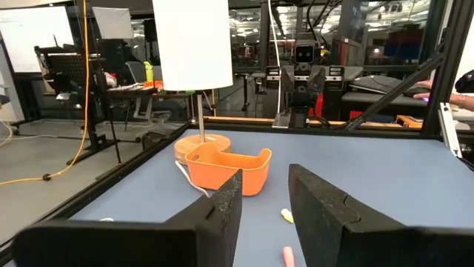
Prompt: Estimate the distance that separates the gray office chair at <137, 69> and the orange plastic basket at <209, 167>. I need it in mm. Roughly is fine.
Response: 2753 millimeters

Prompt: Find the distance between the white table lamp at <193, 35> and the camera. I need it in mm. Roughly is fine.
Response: 463 millimeters

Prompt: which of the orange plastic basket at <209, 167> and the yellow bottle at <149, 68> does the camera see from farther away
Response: the yellow bottle

